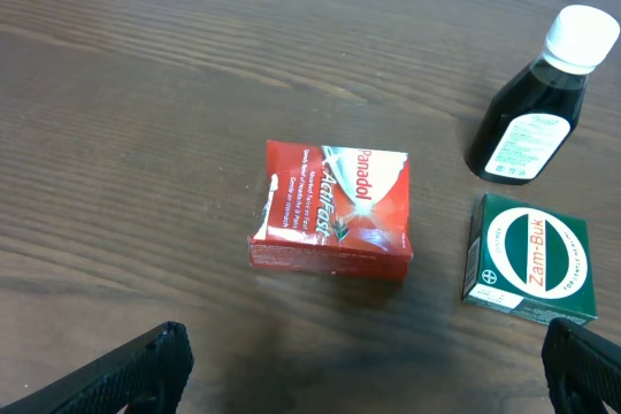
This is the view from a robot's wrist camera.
(1) Which side of the fingers is the white cap at (582, 38) on, and how far over? (in mm) Number only. Count right as positive.
Solution: +109
(2) Which side of the fingers is the red cardboard carton marked Panadol at (330, 212) on, and how far over? (in mm) Number only. Positive means right.
Solution: -14
(3) In the tool frame, what's the up-or-down component of the offset to the white cap at (582, 38) from the tool axis? (in mm) Number only. Use signs: + is down.
Solution: -67
(4) What forward distance along the approach axis separates the fingertips from the red cardboard carton marked Panadol at (330, 212)? (in mm) Number only.
Solution: 104
